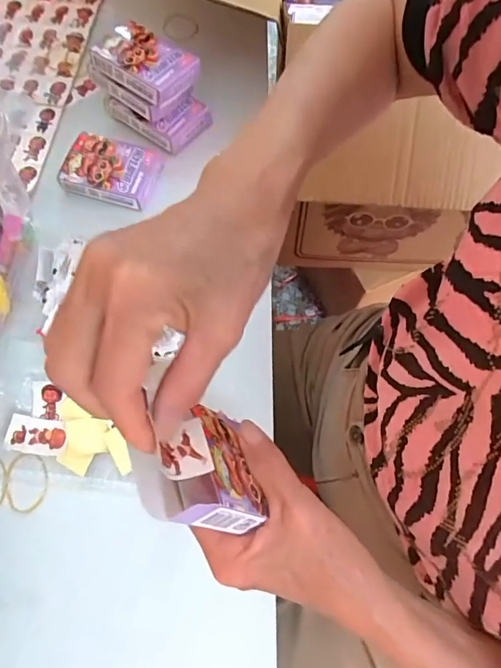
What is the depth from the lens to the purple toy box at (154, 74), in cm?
46.9
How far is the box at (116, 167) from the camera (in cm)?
49.2
